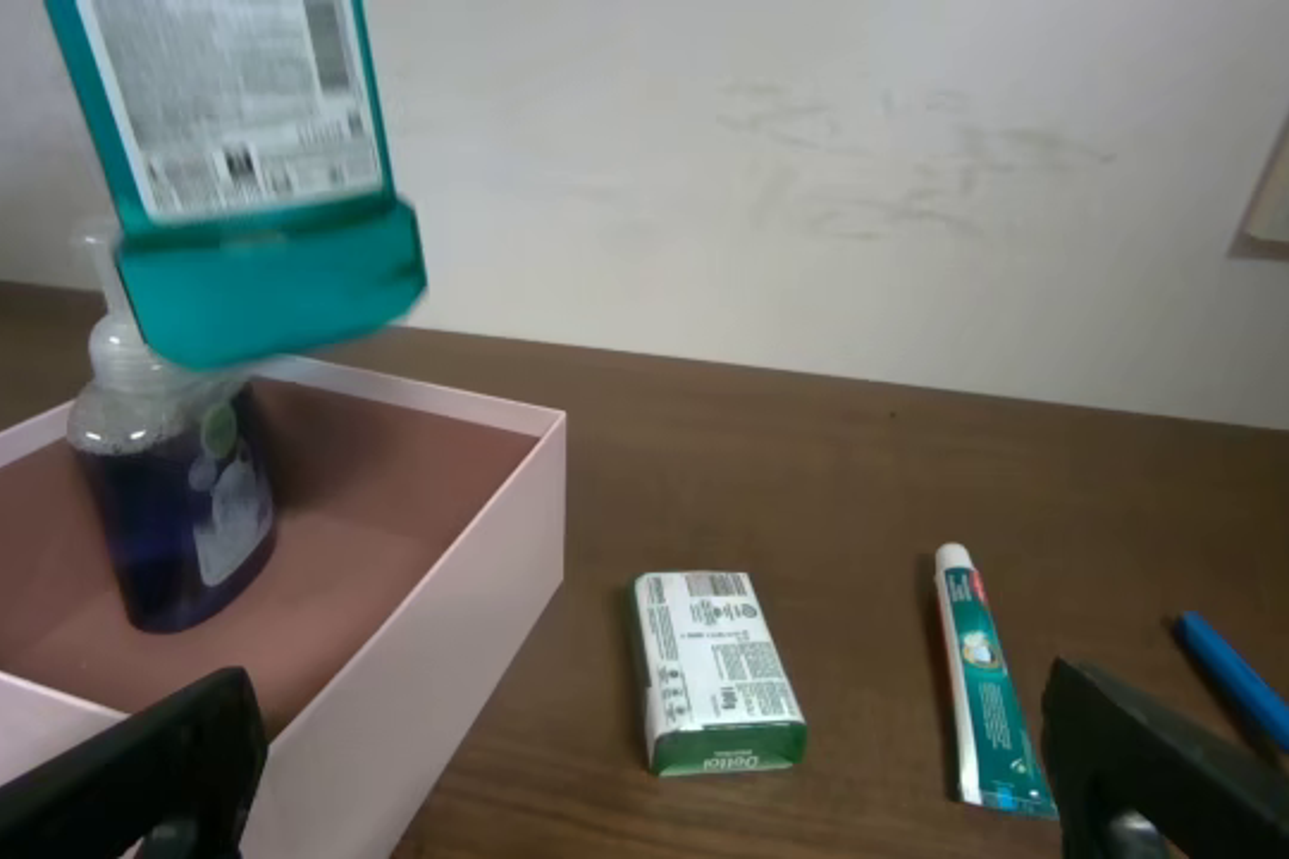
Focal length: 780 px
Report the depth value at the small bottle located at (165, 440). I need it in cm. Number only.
29.6
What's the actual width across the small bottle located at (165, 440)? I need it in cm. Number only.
6.8
